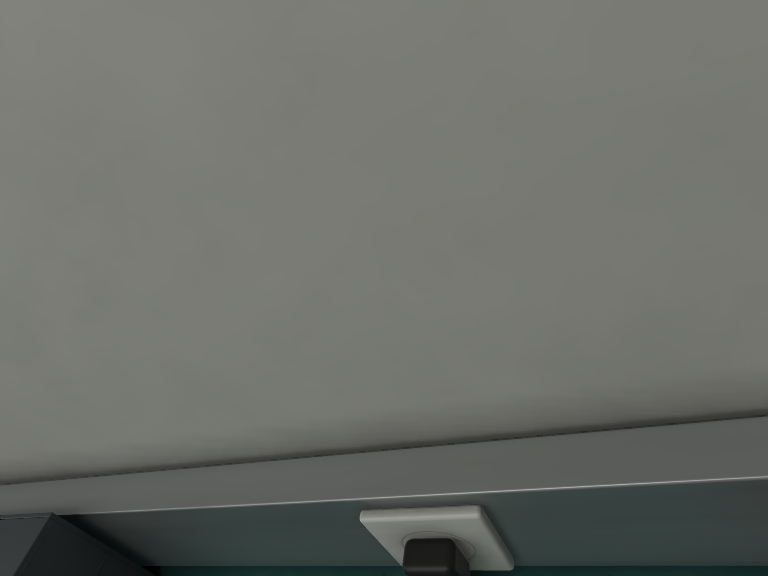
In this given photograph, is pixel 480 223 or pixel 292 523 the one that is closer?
pixel 480 223

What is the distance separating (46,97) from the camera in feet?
0.74

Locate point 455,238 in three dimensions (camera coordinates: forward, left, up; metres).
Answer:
(0.243, -0.033, 0.023)

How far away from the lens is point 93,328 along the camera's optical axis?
0.33m

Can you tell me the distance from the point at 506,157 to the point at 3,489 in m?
0.58

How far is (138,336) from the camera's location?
0.33m

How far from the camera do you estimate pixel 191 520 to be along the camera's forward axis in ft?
1.38

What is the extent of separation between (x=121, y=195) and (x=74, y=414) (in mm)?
244

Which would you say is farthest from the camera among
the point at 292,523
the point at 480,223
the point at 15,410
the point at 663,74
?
the point at 15,410

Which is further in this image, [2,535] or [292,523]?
[2,535]

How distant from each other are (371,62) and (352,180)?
5.2cm

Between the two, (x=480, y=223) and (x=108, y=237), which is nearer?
(x=480, y=223)

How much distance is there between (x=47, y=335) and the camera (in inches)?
13.63

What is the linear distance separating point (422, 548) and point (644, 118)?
28.4cm

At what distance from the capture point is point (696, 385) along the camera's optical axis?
0.936 ft

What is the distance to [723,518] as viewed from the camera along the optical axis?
0.975ft

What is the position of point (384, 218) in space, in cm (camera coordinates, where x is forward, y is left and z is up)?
(24.1, 0.0, 3.2)

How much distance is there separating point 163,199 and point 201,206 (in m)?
0.02

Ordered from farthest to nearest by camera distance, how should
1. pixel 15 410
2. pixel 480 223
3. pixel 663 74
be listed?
pixel 15 410
pixel 480 223
pixel 663 74

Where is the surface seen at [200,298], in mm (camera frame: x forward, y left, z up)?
(298, 104, -6)

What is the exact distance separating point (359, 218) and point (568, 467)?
194mm

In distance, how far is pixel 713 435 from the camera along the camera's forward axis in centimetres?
29.0

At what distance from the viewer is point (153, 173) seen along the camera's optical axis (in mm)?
244
